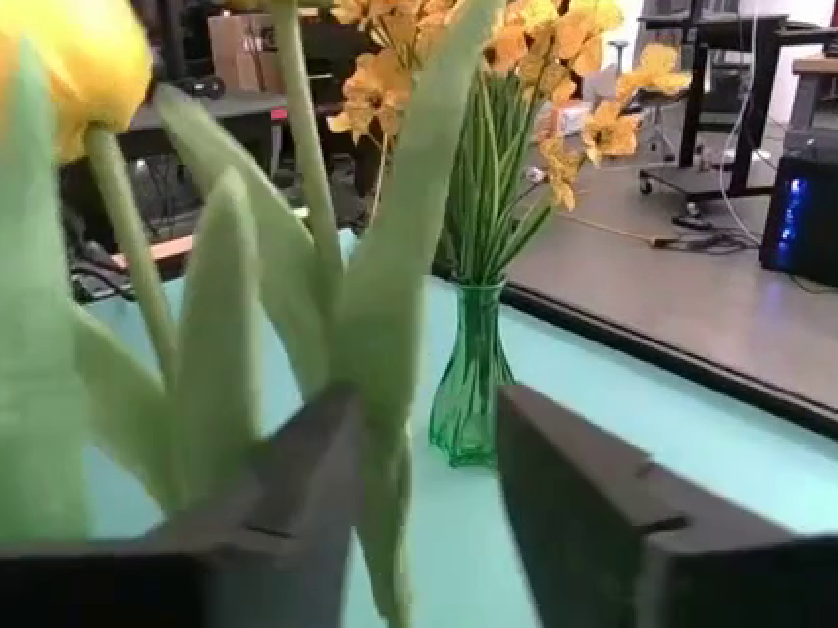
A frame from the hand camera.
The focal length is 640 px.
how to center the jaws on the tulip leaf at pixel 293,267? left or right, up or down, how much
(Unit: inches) left by 1.0 and up by 0.7
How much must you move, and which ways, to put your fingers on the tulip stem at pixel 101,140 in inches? left by 2.3, up by 1.7 and forward by 0.6
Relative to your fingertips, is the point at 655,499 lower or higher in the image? lower
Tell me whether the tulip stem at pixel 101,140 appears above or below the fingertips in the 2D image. above
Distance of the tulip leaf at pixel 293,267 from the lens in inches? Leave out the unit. 4.8
